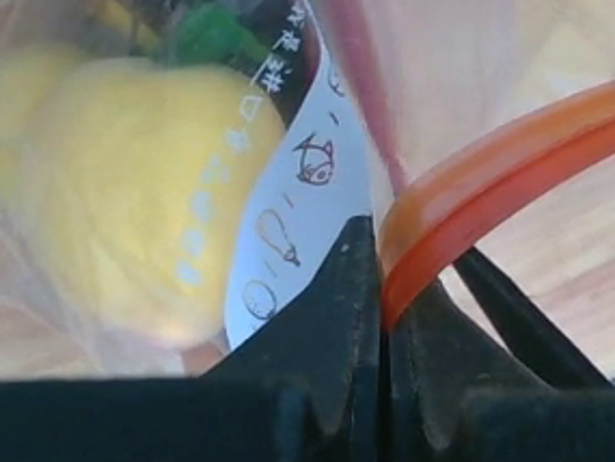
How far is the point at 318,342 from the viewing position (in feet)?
0.308

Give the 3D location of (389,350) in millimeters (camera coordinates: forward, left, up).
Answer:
(93, -9, -13)

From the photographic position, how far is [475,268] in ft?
0.552

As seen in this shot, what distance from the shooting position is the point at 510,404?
0.035m

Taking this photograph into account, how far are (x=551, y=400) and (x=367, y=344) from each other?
6.0 cm

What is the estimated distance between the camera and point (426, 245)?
112 mm

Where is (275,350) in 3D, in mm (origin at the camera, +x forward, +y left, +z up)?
(91, 3, -12)

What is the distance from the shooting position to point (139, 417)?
3.5 centimetres

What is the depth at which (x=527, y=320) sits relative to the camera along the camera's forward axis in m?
0.150

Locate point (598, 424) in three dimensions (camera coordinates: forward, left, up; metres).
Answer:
(0.034, -0.012, -0.008)

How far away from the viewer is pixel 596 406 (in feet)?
0.112

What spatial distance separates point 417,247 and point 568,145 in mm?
27

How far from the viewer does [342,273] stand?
11.9cm

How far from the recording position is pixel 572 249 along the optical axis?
448mm
